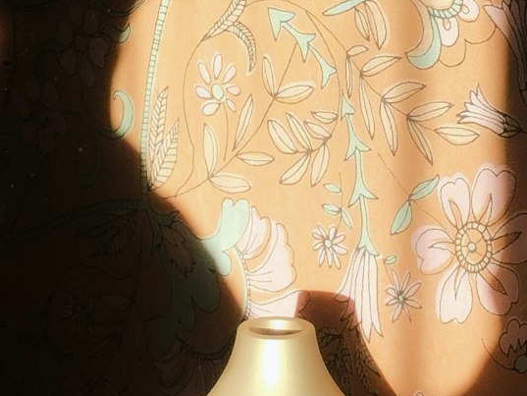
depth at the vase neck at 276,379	31.6 inches
